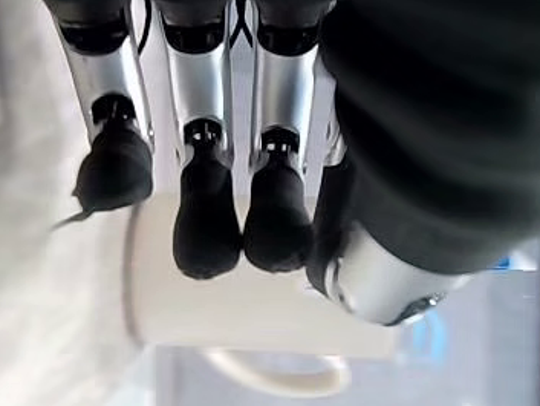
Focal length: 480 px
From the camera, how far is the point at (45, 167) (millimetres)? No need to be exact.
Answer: 139
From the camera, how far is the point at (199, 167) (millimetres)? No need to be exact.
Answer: 140
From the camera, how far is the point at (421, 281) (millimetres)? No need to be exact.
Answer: 92
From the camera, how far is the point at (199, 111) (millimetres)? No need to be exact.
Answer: 146
